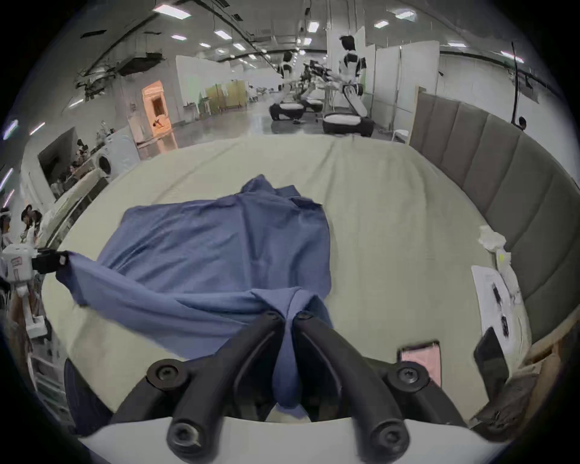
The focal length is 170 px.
[request] Estimate the distance between the camera and pixel (379, 171). Give it in inches.
[reply] Approximately 20.0 in
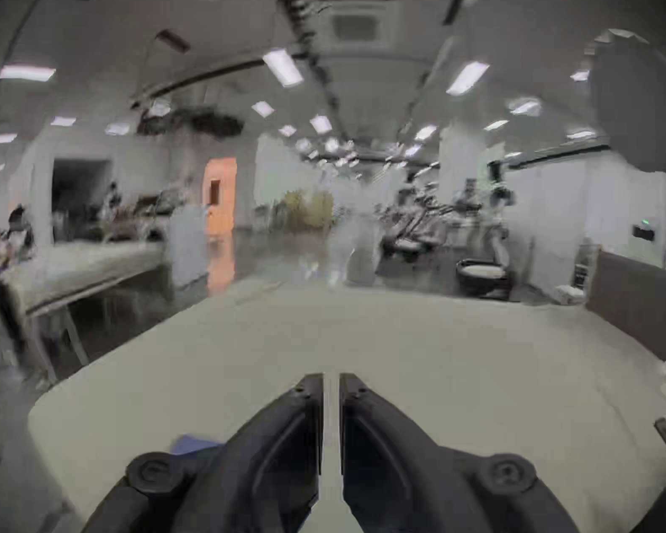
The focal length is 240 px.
[request] Estimate the distance between the camera and pixel (482, 231). Give it in inches.
[reply] Approximately 92.8 in
